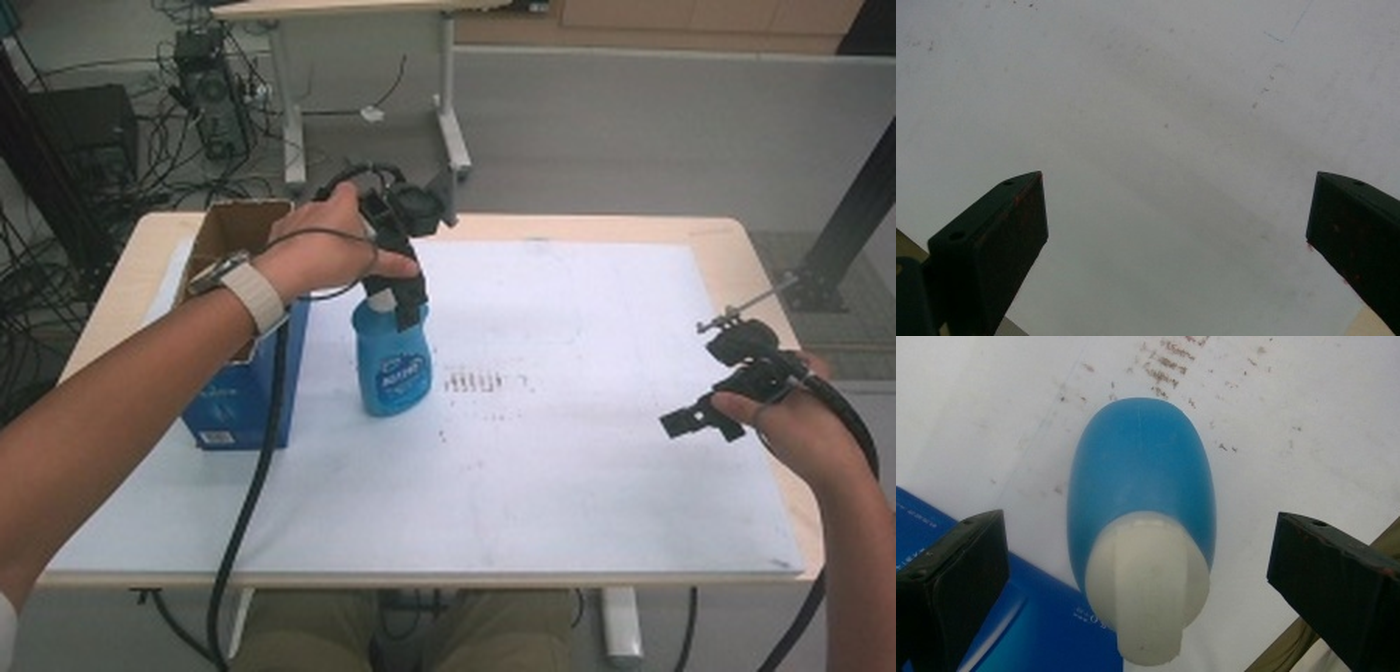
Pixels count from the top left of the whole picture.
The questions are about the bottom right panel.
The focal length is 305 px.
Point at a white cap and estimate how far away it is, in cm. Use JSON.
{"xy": [1147, 588], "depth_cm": 7.2}
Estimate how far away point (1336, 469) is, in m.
0.255
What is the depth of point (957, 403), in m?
0.254
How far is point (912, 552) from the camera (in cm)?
21.4
